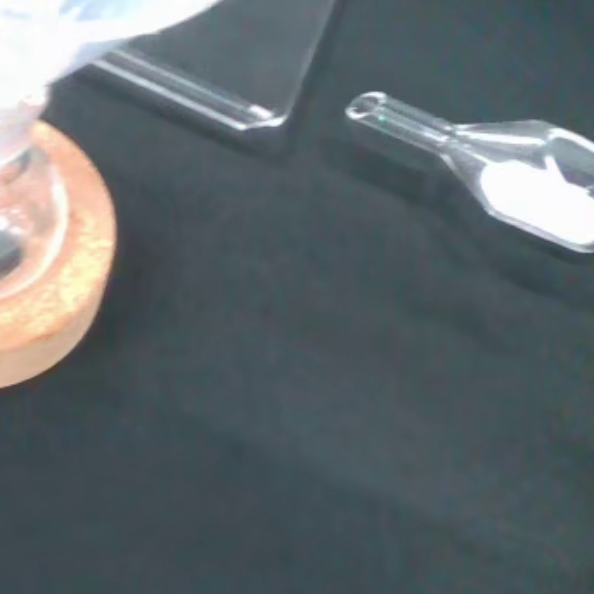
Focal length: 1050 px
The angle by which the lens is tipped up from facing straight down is 31°.
